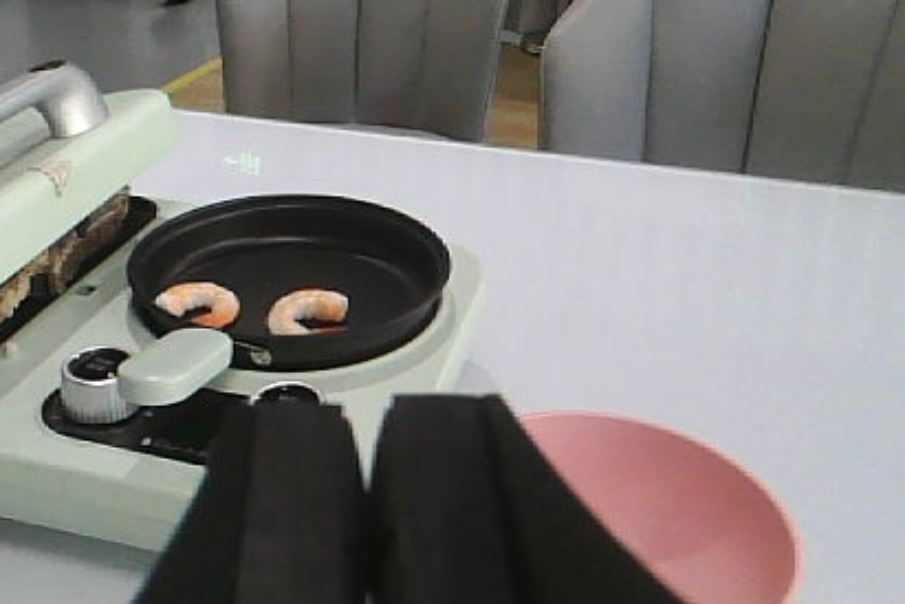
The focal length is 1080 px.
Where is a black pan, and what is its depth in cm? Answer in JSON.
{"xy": [271, 245], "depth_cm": 61.7}
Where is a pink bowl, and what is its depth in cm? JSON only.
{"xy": [679, 503], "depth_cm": 43.2}
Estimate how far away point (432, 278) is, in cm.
55.1
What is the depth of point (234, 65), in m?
1.810
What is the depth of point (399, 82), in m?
1.873
